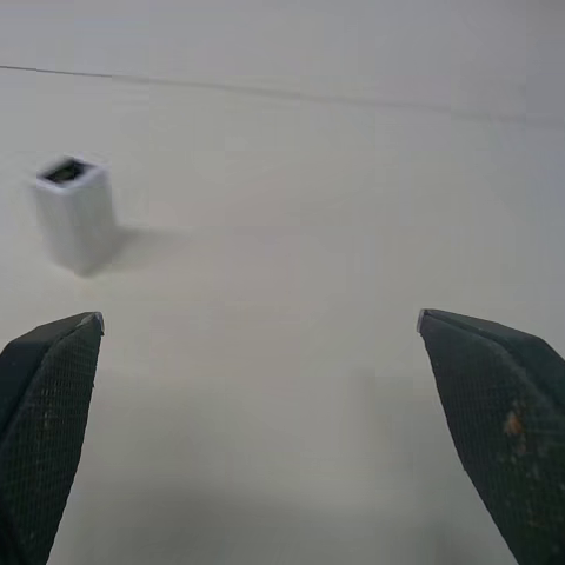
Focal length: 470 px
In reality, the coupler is 25 mm wide.
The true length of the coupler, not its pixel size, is 37 mm.
